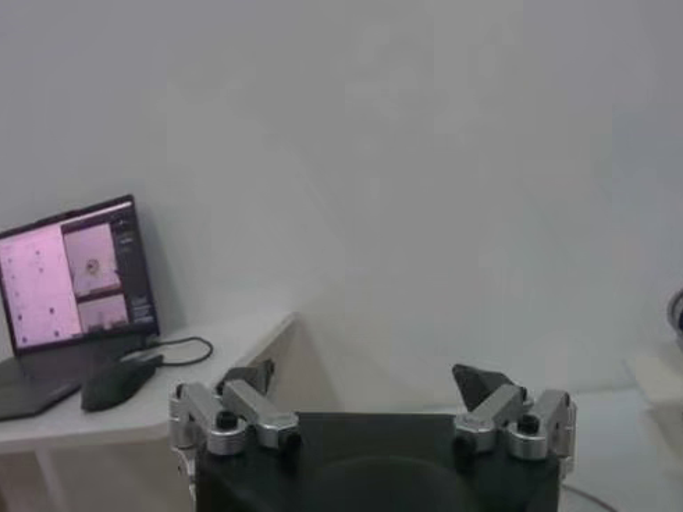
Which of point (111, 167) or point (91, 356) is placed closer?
point (91, 356)

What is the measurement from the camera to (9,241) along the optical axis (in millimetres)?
903

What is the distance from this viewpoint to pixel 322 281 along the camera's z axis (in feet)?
2.510

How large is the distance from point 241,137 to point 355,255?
27.4cm

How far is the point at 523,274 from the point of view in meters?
0.678

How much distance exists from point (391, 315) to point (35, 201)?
2.410 feet

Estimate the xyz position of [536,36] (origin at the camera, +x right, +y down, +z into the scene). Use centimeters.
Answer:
(26.7, -30.0, 62.8)

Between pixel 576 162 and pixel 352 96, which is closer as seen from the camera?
pixel 576 162

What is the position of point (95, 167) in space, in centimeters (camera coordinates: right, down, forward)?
(-45.9, -16.4, 85.7)

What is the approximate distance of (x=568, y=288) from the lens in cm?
66.4

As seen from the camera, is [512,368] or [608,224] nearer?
[608,224]

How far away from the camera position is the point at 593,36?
1.997 ft

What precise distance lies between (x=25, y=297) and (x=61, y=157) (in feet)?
0.923

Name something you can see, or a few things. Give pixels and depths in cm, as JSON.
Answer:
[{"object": "laptop", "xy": [68, 272], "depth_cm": 86.0}, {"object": "mouse", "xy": [120, 379], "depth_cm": 55.5}]

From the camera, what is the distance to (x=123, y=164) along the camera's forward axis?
83.9 centimetres

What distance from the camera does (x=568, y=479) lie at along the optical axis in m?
0.513

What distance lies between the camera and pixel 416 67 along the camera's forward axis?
67.7 cm

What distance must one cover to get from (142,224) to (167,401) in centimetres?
44.1
